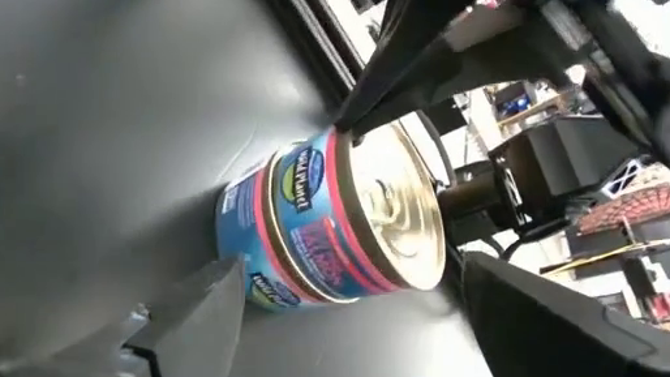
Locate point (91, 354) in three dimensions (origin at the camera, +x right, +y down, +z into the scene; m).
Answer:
(-0.035, 0.024, 0.058)

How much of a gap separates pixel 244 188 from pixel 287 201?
0.03m

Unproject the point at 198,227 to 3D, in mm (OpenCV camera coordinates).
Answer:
(-67, 19, 203)

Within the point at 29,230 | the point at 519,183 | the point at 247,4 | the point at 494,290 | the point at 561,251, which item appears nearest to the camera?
the point at 494,290

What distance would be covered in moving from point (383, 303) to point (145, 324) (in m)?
0.27

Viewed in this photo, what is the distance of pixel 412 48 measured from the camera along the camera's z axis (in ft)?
0.49

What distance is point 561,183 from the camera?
34.9cm

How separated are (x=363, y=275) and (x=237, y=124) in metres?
0.14

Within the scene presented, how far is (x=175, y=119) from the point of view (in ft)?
0.72

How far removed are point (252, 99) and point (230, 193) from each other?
0.09 m

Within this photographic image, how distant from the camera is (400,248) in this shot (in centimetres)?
18.3

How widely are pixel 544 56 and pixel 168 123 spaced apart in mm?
169

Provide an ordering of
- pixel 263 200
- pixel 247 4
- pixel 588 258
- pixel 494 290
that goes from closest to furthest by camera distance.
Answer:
pixel 494 290, pixel 263 200, pixel 247 4, pixel 588 258

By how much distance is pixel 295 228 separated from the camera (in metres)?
0.18

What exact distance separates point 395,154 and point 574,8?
0.09 m

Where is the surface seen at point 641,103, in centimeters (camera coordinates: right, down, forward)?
(10.1, -2.8, 14.7)

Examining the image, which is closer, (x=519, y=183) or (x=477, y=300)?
(x=477, y=300)

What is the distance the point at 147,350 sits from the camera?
5.9 cm

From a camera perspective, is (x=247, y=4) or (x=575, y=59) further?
(x=247, y=4)

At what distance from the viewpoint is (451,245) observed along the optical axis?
0.44 meters

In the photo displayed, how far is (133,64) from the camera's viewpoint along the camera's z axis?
208 mm

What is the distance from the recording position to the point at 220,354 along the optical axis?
0.09m
